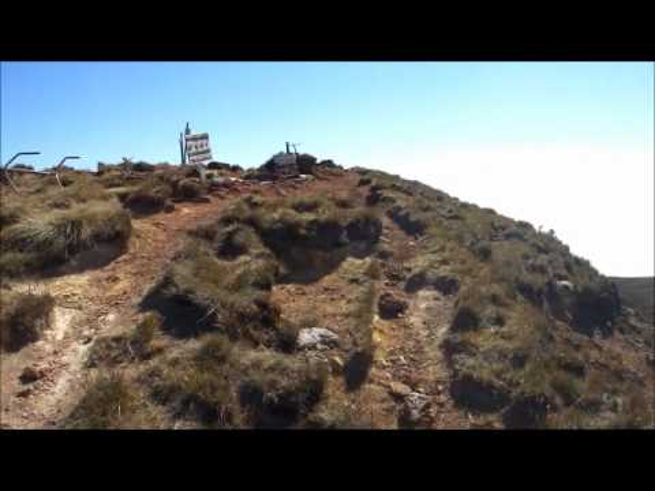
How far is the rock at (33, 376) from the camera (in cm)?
729.7
